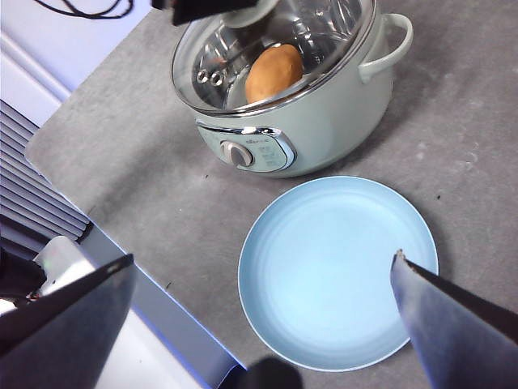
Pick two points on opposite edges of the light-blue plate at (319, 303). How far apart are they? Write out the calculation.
True size ≈ 19.8 cm
Edge pixels: (295, 362), (373, 182)
Apparent size = √((373 − 295)² + (362 − 182)²) = 196 px
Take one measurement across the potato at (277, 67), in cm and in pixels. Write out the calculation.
True size ≈ 7.6 cm
Edge pixels: (245, 84), (300, 56)
Apparent size = √((300 − 245)² + (84 − 56)²) = 62 px
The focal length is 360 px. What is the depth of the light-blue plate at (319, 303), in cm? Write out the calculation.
Distance from the camera = focal length × true size ÷ apparent size = 360 × 19.8 ÷ 196 = 36.4 cm
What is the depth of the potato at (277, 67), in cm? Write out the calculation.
Distance from the camera = focal length × true size ÷ apparent size = 360 × 7.6 ÷ 62 = 44.1 cm
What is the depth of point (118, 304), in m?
0.114
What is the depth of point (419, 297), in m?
0.112
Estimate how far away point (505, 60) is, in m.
0.429
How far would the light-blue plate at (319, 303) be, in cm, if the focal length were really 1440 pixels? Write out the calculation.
Distance from the camera = focal length × true size ÷ apparent size = 1440 × 19.8 ÷ 196 = 145.5 cm
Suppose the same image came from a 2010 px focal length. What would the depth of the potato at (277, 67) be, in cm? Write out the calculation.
Distance from the camera = focal length × true size ÷ apparent size = 2010 × 7.6 ÷ 62 = 246.4 cm
